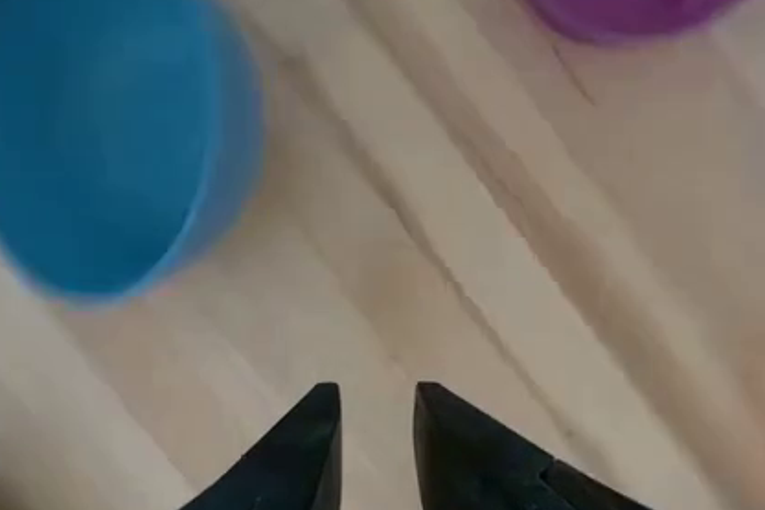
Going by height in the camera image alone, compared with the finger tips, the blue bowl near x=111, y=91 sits higher.
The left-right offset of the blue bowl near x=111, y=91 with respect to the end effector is 0.113 m left.
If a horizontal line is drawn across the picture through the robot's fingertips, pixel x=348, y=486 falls below it.
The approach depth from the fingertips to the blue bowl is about 0.192 m.
